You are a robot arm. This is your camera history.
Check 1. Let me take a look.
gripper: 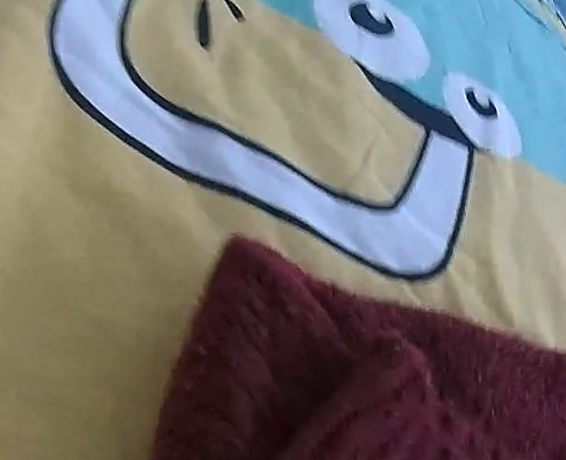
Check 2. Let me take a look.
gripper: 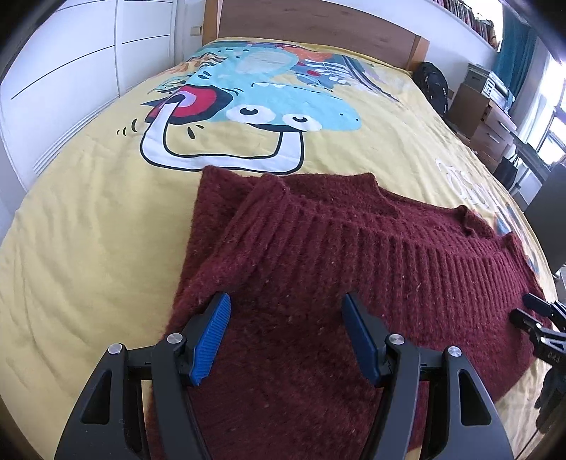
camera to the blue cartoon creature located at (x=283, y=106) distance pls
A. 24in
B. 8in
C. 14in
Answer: C
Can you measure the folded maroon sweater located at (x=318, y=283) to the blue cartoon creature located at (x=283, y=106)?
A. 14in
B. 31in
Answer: A
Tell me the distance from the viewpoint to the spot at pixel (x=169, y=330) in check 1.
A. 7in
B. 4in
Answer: A
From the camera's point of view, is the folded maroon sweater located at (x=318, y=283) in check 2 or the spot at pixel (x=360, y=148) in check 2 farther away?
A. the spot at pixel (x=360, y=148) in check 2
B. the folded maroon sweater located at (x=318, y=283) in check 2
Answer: A
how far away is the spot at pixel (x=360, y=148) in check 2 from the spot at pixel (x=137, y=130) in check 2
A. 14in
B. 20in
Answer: A
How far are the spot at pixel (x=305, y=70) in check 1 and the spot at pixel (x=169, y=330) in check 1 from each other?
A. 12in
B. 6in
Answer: B
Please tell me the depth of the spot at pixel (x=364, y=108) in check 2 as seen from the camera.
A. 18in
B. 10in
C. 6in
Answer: A
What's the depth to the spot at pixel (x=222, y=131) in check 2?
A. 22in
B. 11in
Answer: B
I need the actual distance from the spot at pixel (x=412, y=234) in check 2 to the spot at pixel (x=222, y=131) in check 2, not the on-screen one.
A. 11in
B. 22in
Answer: A
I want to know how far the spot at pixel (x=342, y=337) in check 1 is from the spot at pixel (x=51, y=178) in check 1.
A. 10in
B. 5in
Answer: B
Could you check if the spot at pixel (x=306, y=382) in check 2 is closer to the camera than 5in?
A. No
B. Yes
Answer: B
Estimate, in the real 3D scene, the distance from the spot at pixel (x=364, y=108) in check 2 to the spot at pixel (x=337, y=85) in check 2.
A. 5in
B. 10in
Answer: B
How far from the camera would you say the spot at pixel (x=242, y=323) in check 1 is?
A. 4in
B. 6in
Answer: B
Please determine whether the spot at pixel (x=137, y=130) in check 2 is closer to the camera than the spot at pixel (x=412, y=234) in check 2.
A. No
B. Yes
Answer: A
